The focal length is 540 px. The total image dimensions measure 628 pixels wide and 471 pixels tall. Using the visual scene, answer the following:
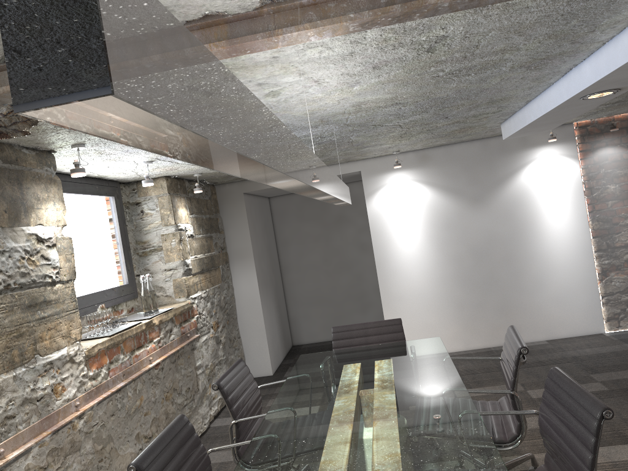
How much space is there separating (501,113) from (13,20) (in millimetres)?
4157

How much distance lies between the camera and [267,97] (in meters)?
2.53

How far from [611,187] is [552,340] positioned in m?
1.67

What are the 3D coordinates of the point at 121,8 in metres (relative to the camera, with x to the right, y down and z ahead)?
(-0.14, -0.17, 0.40)

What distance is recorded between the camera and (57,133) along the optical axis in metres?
2.57

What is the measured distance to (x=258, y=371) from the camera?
19.5ft

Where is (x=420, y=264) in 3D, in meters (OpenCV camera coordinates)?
(1.12, 0.31, 5.70)

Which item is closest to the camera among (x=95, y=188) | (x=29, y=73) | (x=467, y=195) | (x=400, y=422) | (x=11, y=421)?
(x=29, y=73)

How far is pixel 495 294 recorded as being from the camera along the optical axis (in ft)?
18.5

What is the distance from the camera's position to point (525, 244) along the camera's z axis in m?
5.57

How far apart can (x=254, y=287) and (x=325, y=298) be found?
1.54 meters

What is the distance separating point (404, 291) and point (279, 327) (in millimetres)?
1752

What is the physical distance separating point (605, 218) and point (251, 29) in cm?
456

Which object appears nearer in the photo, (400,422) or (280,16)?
(280,16)

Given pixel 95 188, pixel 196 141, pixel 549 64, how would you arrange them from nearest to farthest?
pixel 196 141 < pixel 549 64 < pixel 95 188

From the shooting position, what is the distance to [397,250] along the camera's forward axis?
5.73 metres

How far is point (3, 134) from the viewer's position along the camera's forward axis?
2498mm

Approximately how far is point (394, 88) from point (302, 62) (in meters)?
0.81

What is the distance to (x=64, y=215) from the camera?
9.77ft

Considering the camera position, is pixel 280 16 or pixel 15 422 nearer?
pixel 280 16

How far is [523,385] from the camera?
4371 millimetres

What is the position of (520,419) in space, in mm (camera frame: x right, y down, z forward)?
(938, 832, 2463)
